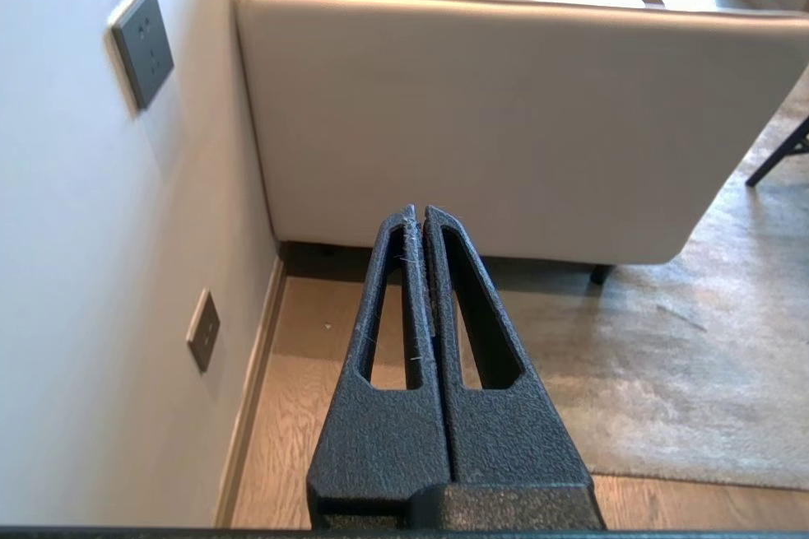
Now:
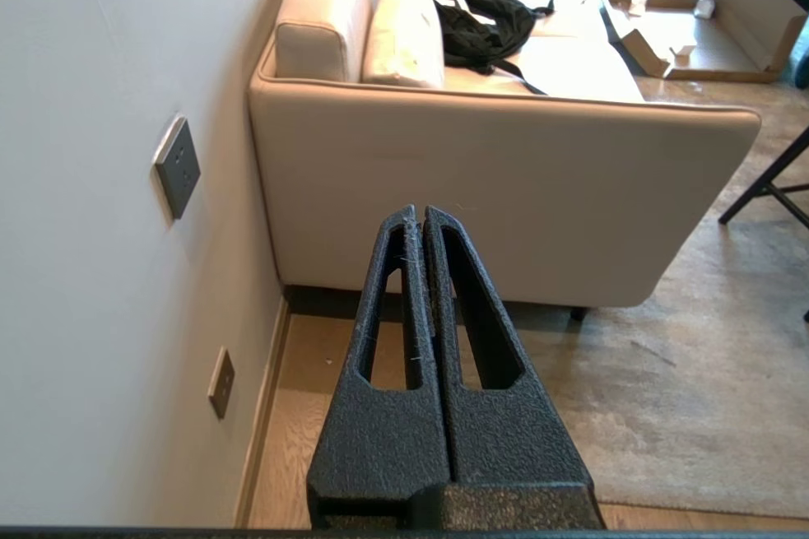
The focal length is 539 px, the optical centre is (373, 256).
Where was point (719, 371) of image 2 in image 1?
[754, 337]
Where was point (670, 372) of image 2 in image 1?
[700, 338]
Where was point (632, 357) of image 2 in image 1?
[659, 322]
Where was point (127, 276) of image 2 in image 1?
[70, 153]
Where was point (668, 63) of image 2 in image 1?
hidden
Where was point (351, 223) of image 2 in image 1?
[351, 164]
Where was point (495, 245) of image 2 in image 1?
[512, 190]
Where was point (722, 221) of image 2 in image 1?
[750, 184]
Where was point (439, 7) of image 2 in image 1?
out of view
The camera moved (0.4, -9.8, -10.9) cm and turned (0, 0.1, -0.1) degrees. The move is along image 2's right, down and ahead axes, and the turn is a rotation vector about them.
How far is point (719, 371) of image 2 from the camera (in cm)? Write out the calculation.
Match in image 1: (754, 337)
Lens distortion: small
With the camera's turn undone = (754, 337) rotated by (0, -0.1, 0.1) degrees = (752, 338)
Disparity in x = 752 - 719 = 33 px
Pixels from centre = 752 - 373 = 379 px
Depth = (focal length × move right - pixels from centre × move ahead) / disparity = (539 × 0.4 - 379 × (-10.9)) / 33 = (215.6 - (-4131.1)) / 33 = 4346.7 / 33 = 131.7 cm
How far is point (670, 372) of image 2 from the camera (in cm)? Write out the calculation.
Match in image 1: (700, 338)
Lens distortion: small
With the camera's turn undone = (700, 338) rotated by (0, -0.1, 0.1) degrees = (699, 338)
Disparity in y = 338 - 372 = -34 px
Pixels from centre = 338 - 256 = 82 px
Depth = (focal length × move down - pixels from centre × move ahead) / disparity = (539 × (-9.8) - 82 × (-10.9)) / (-34) = (-5282.2 - (-893.8)) / (-34) = -4388.4 / (-34) = 129.1 cm
